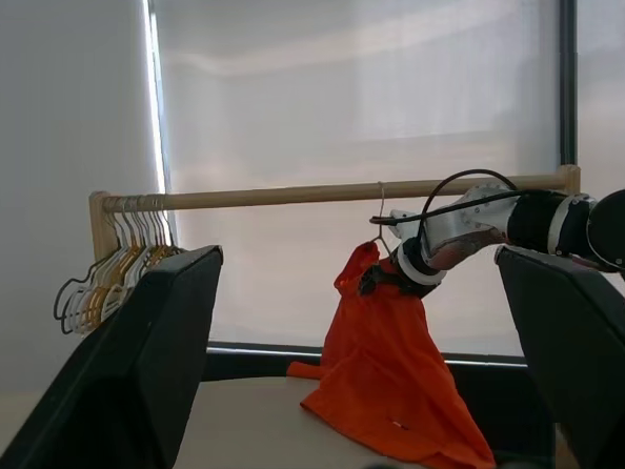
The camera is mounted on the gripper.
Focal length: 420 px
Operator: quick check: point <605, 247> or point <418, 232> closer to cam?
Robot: Point <605, 247>
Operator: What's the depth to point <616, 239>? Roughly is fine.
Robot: 325 millimetres
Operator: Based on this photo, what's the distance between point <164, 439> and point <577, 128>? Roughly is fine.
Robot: 1440 millimetres
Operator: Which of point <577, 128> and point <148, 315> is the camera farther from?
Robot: Point <577, 128>
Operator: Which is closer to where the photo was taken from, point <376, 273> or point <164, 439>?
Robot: Point <164, 439>
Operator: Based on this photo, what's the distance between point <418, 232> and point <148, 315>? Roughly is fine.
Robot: 475 millimetres
